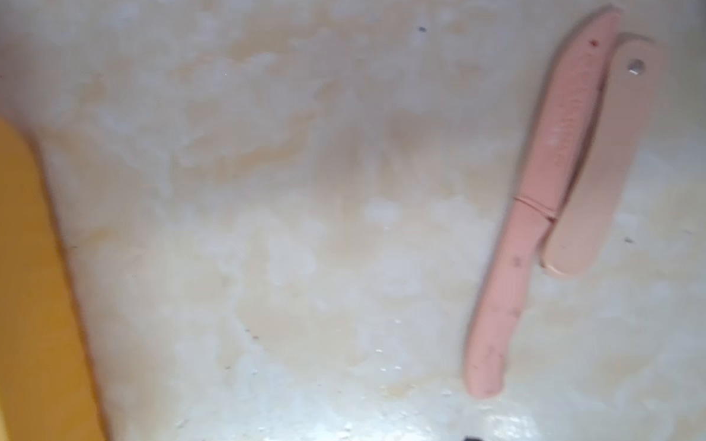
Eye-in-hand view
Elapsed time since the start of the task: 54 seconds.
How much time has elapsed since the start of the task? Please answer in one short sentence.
The elapsed time is 54 seconds.
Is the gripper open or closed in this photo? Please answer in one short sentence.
It cannot be determined, as the gripper is not clearly visible in the photo.
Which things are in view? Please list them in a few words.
Pink knife, paler pink strip, yellow-orange object, marbled surface
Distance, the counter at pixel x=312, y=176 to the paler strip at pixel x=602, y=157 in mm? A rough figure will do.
~135 millimetres.
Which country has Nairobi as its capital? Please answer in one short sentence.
Nairobi is the capital of Kenya.
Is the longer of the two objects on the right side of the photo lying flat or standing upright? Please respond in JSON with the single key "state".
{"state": "lying flat"}
